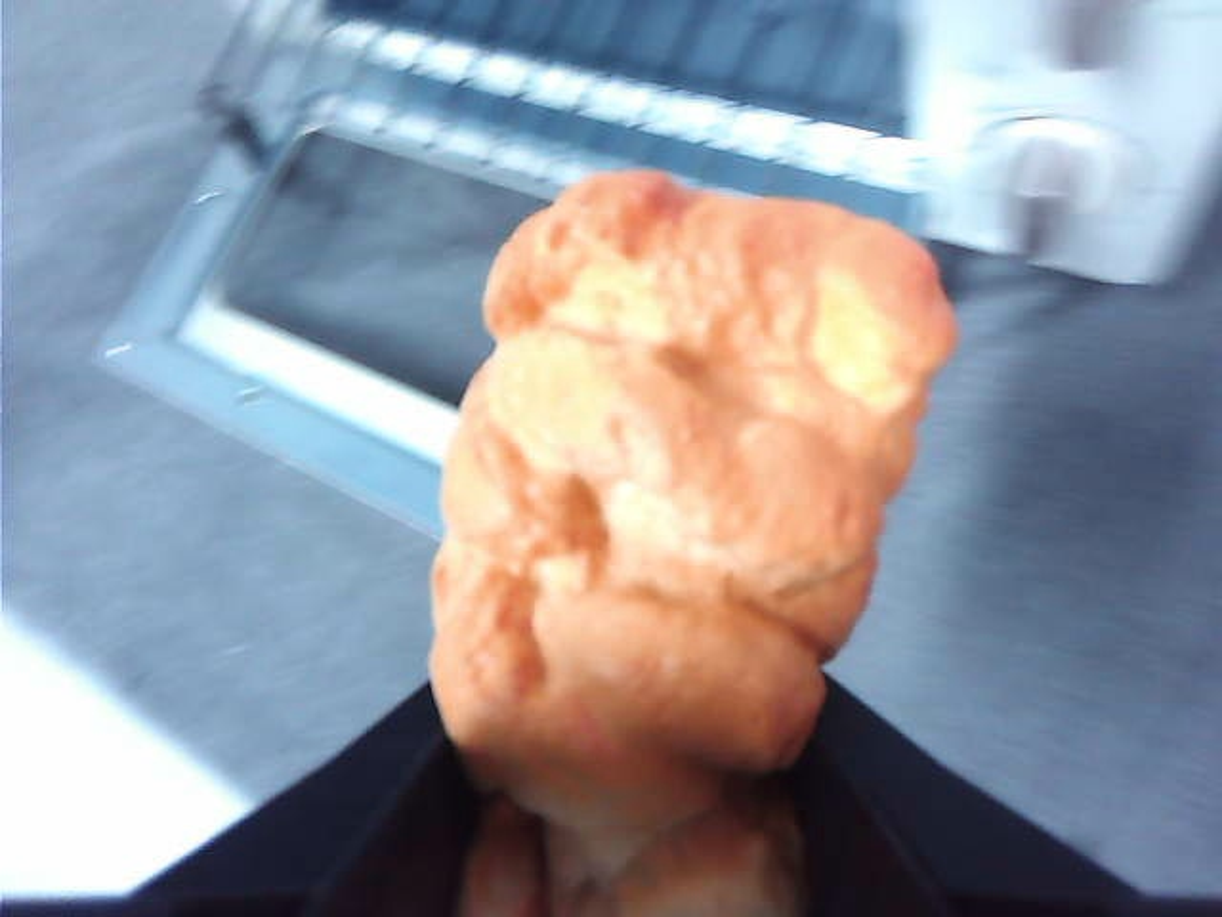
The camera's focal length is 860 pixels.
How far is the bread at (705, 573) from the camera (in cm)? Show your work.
Physical size ≈ 4.4 cm
Endpoints: (443, 510), (860, 611)
Size in the image = √((860 - 443)² + (611 - 510)²) = 429 px
Depth = focal length · physical size / size in the image = 860 · 4.4 / 429 = 8.8 cm
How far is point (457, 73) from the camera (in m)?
0.369
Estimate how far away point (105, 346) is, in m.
0.424
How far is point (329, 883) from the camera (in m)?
0.068
